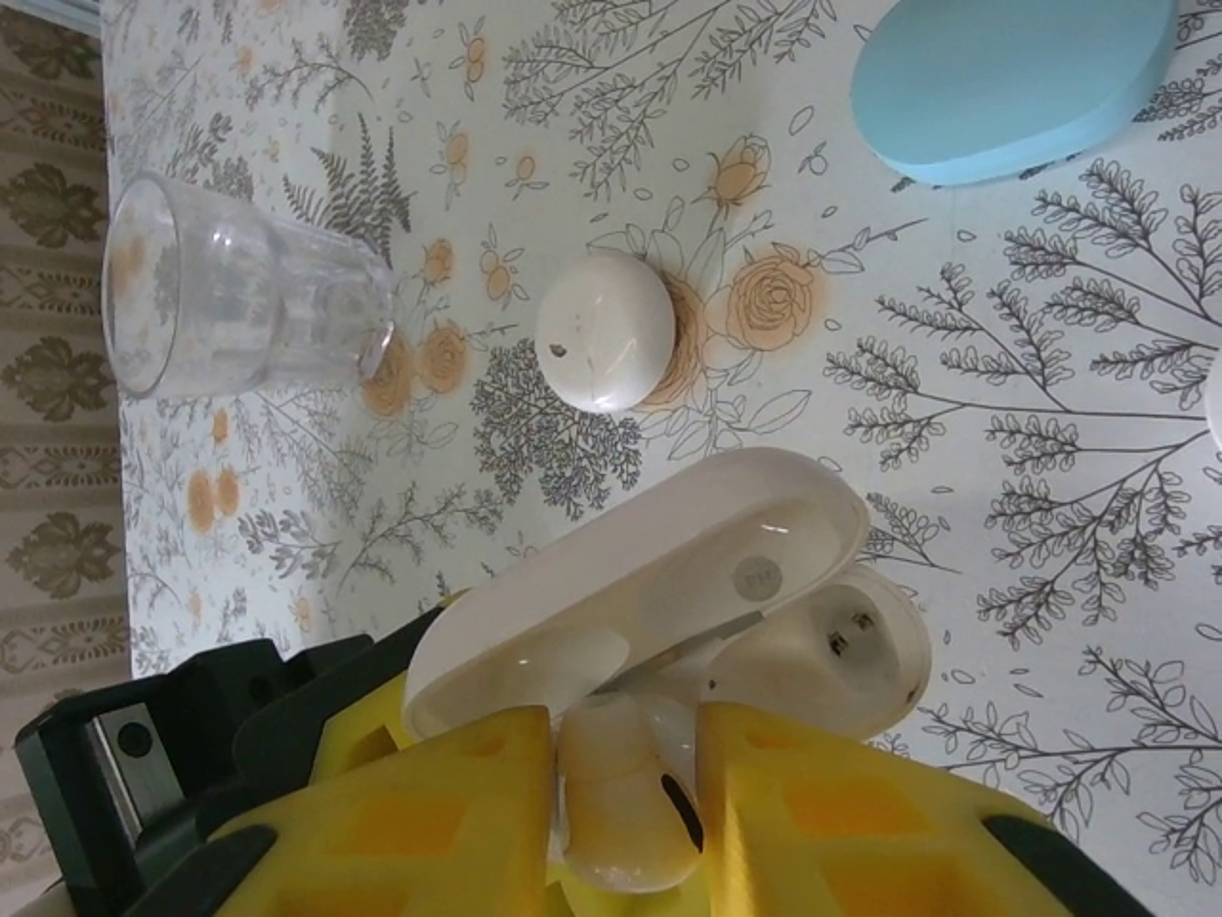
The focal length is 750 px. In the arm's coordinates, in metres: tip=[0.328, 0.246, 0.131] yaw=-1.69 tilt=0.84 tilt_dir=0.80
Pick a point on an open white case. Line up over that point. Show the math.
Open white case: at (650, 574)
Going straight down, the gripper lands at: (626, 742)
Gap right in the image ≈ 0.010 m
Gap up in the image ≈ 0.022 m
Image right, in the arm's axes = (cos(yaw), sin(yaw)) = (cos(-1.69), sin(-1.69)) = (-0.119, -0.993)
Image up, in the arm's axes = (-sin(yaw), cos(yaw)) = (0.993, -0.119)
Move = gap right × image right + gap up × image up = 0.010 × (-0.119, -0.993) + 0.022 × (0.993, -0.119) = (0.021, -0.013) m
Goal = tip + move = (0.328, 0.246) + (0.021, -0.013) = (0.349, 0.233) m
Distance to move = √(0.021² + (-0.013)²) = 0.025 m
Already lined up (within 0.02 m)? 0.025 ≥ 0.02, so no
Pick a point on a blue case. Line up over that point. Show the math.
Blue case: at (1012, 77)
Going straight down, the gripper lands at: (626, 742)
Gap right in the image ≈ 0.028 m
Gap up in the image ≈ 0.111 m
Image right, in the arm's axes = (cos(yaw), sin(yaw)) = (cos(-1.69), sin(-1.69)) = (-0.119, -0.993)
Image up, in the arm's axes = (-sin(yaw), cos(yaw)) = (0.993, -0.119)
Move = gap right × image right + gap up × image up = 0.028 × (-0.119, -0.993) + 0.111 × (0.993, -0.119) = (0.107, -0.041) m
Goal = tip + move = (0.328, 0.246) + (0.107, -0.041) = (0.435, 0.205) m
Distance to move = √(0.107² + (-0.041)²) = 0.115 m
Already lined up (within 0.02 m)? 0.115 ≥ 0.02, so no
